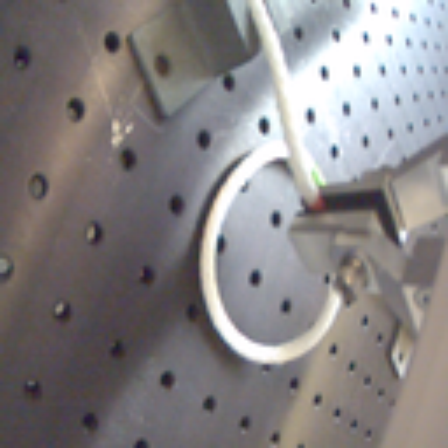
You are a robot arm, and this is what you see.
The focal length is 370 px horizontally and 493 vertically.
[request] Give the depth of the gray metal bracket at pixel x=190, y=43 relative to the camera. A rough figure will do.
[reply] 14 centimetres.
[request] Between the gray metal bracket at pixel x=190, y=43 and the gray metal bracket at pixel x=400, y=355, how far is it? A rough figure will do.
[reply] 23 centimetres.
